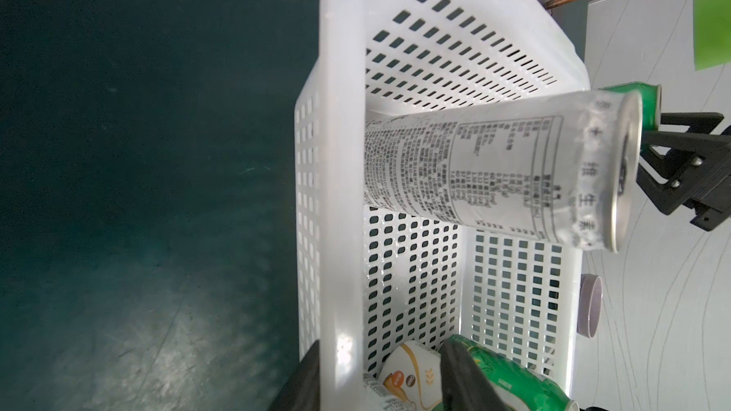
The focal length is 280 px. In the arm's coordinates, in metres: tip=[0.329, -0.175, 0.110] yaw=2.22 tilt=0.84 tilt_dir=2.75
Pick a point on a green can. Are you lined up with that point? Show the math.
Green can: pixel (517, 382)
Going straight down, the gripper lands at: (277, 282)
Error right in the image ≈ 0.143 m
Error up in the image ≈ -0.086 m
Image right, in the arm's axes = (cos(yaw), sin(yaw)) = (cos(2.22), sin(2.22)) = (-0.605, 0.797)
Image up, in the arm's axes = (-sin(yaw), cos(yaw)) = (-0.797, -0.605)
Move = error right × image right + error up × image up = 0.143 × (-0.605, 0.797) + (-0.086) × (-0.797, -0.605) = (-0.018, 0.166) m
Target = tip + move = (0.329, -0.175) + (-0.018, 0.166) = (0.311, -0.009) m
Distance to move = √((-0.018)² + 0.166²) = 0.167 m
Lined up (within 0.02 m)? 0.167 ≥ 0.02, so no
